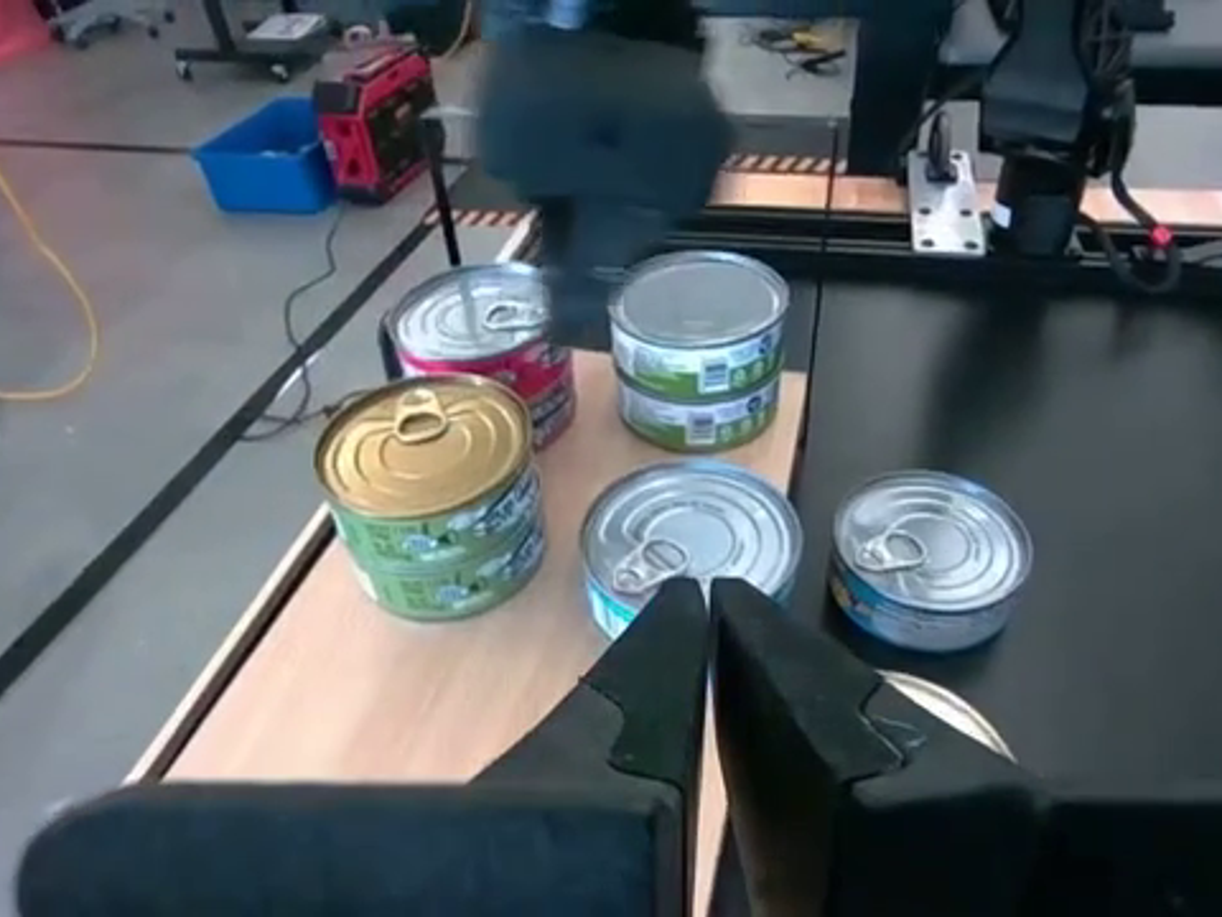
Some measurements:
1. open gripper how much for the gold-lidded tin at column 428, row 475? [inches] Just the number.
3.1
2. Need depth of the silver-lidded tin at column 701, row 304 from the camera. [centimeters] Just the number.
39.1
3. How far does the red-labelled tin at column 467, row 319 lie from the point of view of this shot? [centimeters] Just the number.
39.9
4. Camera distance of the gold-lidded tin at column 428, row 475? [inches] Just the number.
12.6
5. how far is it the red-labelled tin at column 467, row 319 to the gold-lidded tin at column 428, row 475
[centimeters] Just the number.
10.8
